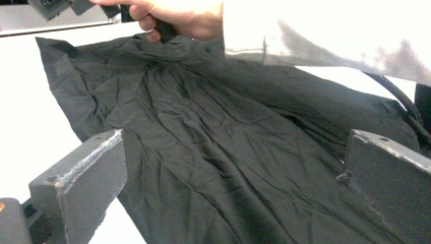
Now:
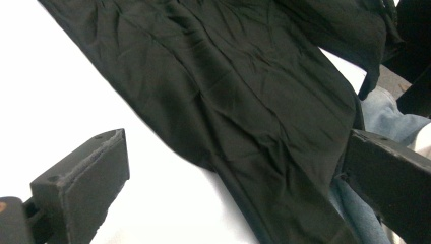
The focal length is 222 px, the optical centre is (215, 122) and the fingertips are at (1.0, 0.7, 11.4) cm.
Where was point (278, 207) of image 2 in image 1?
out of view
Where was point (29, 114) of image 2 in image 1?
out of view
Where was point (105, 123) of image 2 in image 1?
out of view
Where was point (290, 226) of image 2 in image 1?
out of view
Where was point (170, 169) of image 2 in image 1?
out of view
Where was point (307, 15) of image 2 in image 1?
[335, 136]
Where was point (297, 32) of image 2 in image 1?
[329, 158]
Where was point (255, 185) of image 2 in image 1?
out of view
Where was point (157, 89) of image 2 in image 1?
out of view
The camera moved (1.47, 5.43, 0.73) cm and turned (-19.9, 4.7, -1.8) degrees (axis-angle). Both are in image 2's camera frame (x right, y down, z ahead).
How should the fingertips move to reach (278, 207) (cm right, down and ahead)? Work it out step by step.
Match in image 1: out of view, so can't triangulate
Estimated depth ≈ 13.1 cm
Right of the camera = (x - centre x) × depth / focal length = (278 - 215) × 13.1 / 222 = 3.7 cm
Down from the camera = (y - centre y) × depth / focal length = (207 - 122) × 13.1 / 222 = 5.0 cm
Offset = (right, down, depth) - fingertips = (3.7, 5.0, 13.1) - (1.0, 0.7, 11.4) = (2.7, 4.3, 1.7) cm
Between the fingers? no
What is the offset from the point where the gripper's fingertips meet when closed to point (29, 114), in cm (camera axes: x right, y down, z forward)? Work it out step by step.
Match in image 1: out of view, so can't triangulate
Estimated depth ≈ 12.0 cm
Right of the camera = (x - centre x) × depth / focal length = (29 - 215) × 12.0 / 222 = -10.1 cm
Down from the camera = (y - centre y) × depth / focal length = (114 - 122) × 12.0 / 222 = -0.4 cm
Offset = (right, down, depth) - fingertips = (-10.1, -0.4, 12.0) - (1.0, 0.7, 11.4) = (-11.1, -1.1, 0.6) cm
Between the fingers? no
